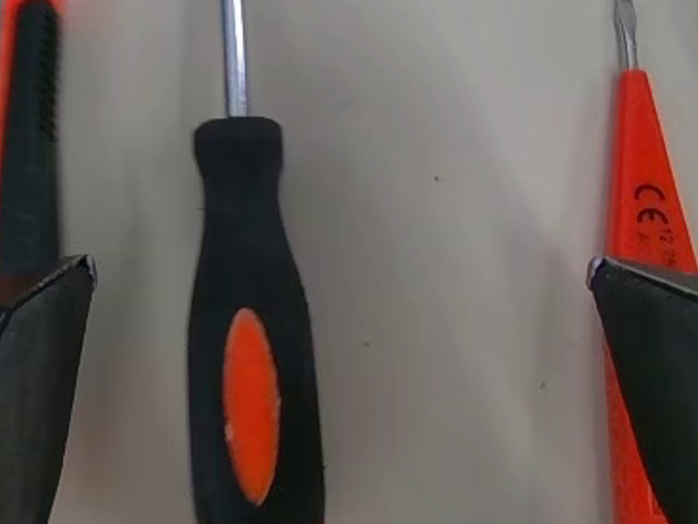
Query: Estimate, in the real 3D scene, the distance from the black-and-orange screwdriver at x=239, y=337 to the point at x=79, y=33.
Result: Best guess: 3.1 in.
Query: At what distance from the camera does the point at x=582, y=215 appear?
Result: It's about 5.8 in away.
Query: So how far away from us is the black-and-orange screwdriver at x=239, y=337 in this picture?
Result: Estimated at 4.8 in.
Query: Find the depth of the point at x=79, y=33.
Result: Somewhere near 6.1 in.
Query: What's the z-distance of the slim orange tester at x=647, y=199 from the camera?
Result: I'd estimate 5.6 in.
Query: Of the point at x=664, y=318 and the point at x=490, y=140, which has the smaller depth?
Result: the point at x=664, y=318
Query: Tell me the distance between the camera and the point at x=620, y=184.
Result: Looks like 5.7 in.
